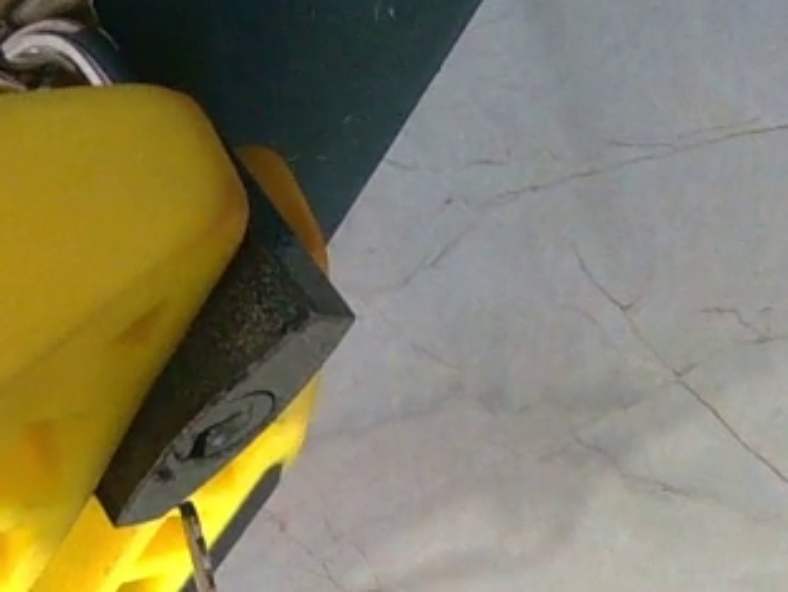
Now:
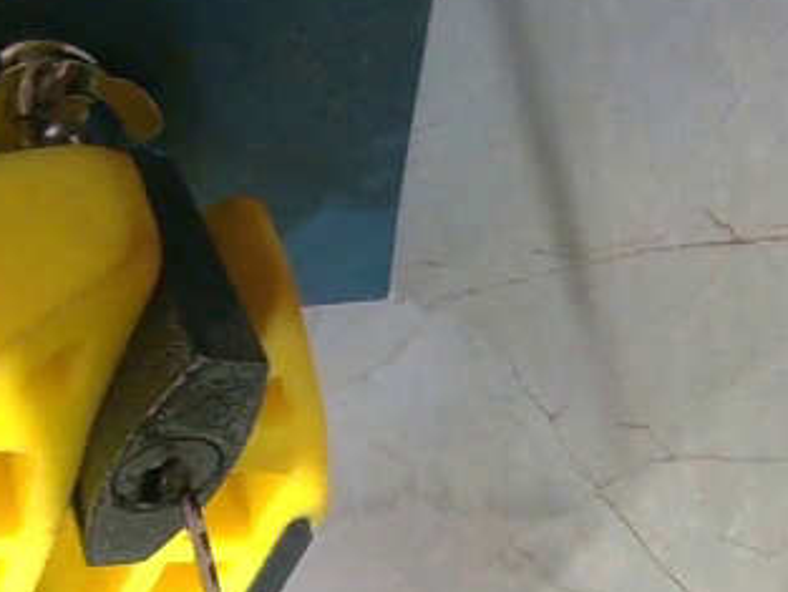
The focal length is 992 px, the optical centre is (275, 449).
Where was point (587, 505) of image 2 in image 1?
[664, 392]
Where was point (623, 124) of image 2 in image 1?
[714, 9]
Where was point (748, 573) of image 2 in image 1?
out of view
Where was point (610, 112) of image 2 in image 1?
out of view
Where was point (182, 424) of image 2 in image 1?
moved
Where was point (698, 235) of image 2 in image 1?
out of view
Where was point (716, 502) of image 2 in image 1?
out of view
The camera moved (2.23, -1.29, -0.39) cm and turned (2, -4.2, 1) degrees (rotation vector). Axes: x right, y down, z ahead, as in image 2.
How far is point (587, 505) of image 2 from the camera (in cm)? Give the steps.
Same point in image 1: (664, 392)
Lens distortion: small
Without the rotation = (664, 392) rotated by (-2, 4.2, -1) degrees = (749, 418)
Parallax in x = 749 − 587 = 162 px
Pixels from centre = 749 − 275 = 474 px
Depth = (focal length × move right − pixels from centre × move ahead) / parallax = (992 × 2.23 − 474 × (-0.39)) / 162 = (2212.16 − (-184.86)) / 162 = 2397.02 / 162 = 14.8 cm
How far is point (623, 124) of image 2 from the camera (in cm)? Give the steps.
Same point in image 1: (714, 9)
Lens distortion: small
Without the rotation = (714, 9) rotated by (-2, 4.2, -1) degrees = (789, 27)
Parallax in x = 789 − 623 = 166 px
Pixels from centre = 789 − 275 = 514 px
Depth = (focal length × move right − pixels from centre × move ahead) / parallax = (992 × 2.23 − 514 × (-0.39)) / 166 = (2212.16 − (-200.46)) / 166 = 2412.62 / 166 = 14.5 cm
